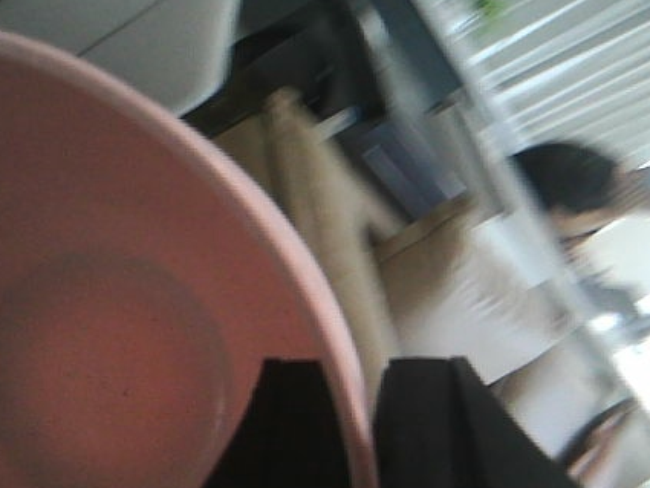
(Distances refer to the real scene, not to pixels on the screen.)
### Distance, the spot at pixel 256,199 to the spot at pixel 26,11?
It comes to 101.9 cm.

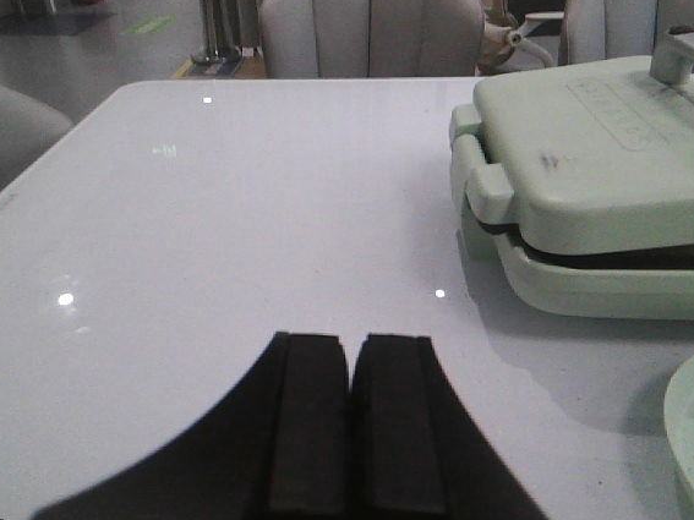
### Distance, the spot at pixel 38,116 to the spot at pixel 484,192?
It comes to 57.2 cm.

